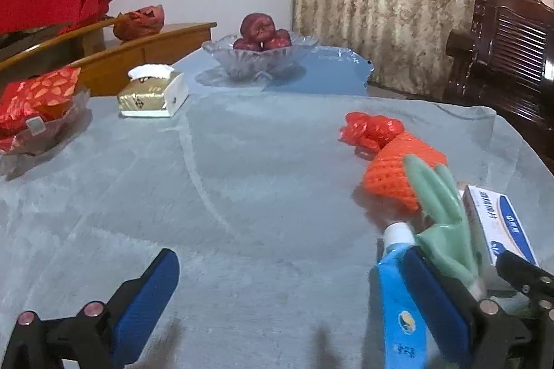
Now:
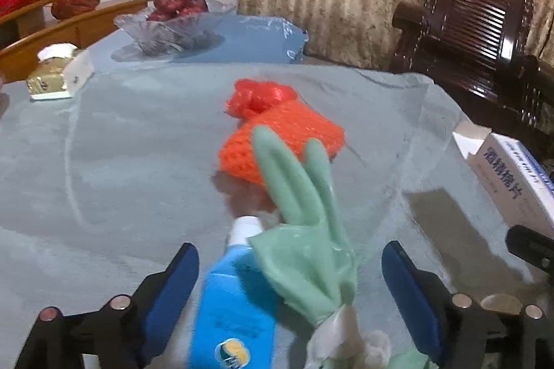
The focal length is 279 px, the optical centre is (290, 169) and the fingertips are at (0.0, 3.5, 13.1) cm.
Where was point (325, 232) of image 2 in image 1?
[466, 229]
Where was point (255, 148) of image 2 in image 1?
[408, 170]
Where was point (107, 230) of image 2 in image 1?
[261, 239]
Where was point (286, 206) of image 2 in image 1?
[435, 212]
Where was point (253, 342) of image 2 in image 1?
[416, 314]
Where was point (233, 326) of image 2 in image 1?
[402, 302]
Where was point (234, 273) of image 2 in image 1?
[395, 265]
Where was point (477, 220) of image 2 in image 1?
[540, 226]
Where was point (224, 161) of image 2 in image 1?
[369, 181]
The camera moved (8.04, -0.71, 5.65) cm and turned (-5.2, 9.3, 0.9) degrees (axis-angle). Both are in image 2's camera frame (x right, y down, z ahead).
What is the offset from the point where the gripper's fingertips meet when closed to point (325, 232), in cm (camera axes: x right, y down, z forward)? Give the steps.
In image 1: (466, 229)
Lens distortion: too large to triangulate
Depth by eye ≈ 13.5 cm
Right of the camera = (x - centre x) · depth / focal length = (325 - 290) · 13.5 / 279 = 1.7 cm
Down from the camera = (y - centre y) · depth / focal length = (232 - 169) · 13.5 / 279 = 3.0 cm
Offset = (right, down, depth) - fingertips = (1.7, 3.0, 13.5) - (0.0, 3.5, 13.1) = (1.7, -0.5, 0.4) cm
Between the fingers? maybe
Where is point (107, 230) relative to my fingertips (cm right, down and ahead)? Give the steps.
In image 1: (261, 239)
Lens distortion: too large to triangulate
Depth by eye ≈ 17.7 cm
Right of the camera ≈ -14.0 cm
Down from the camera ≈ 4.7 cm
Offset = (right, down, depth) - fingertips = (-14.0, 4.7, 17.7) - (0.0, 3.5, 13.1) = (-14.0, 1.2, 4.6) cm
Between the fingers? no
